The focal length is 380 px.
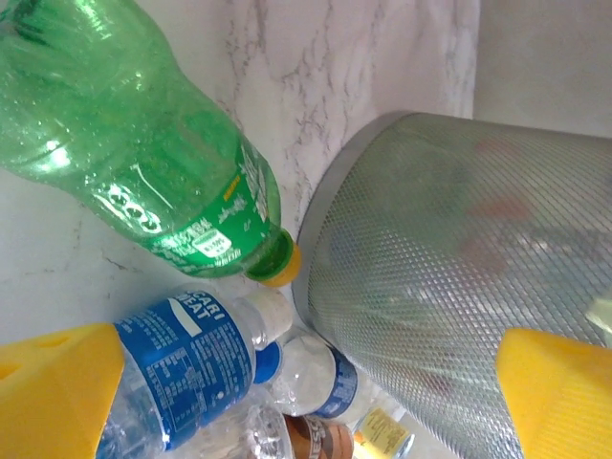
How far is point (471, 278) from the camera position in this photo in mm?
183

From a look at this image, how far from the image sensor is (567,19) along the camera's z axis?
0.310 m

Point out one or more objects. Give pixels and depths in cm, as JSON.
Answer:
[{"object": "green bottle", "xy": [135, 162], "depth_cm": 11.0}]

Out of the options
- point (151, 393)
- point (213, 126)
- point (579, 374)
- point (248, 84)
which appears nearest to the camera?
point (579, 374)

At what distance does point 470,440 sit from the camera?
0.202 metres

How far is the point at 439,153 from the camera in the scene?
231 mm

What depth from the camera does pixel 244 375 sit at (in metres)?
0.179

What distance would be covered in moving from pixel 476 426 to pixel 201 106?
0.658 feet

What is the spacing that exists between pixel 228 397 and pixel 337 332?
4.17 inches

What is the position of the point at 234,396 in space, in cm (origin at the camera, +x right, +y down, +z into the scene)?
(-3.3, 8.0, 17.7)

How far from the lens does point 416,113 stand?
281 mm

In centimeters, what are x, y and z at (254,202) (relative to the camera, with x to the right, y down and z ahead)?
(-1.9, -1.0, 14.3)

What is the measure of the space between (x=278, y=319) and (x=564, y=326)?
138 mm

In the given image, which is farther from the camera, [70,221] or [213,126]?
[70,221]

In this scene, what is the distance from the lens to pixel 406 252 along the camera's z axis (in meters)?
0.208

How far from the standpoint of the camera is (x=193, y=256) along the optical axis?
0.139 metres

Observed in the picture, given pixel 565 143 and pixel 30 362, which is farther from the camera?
pixel 565 143

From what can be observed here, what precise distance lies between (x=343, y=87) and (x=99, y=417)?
22.0 centimetres
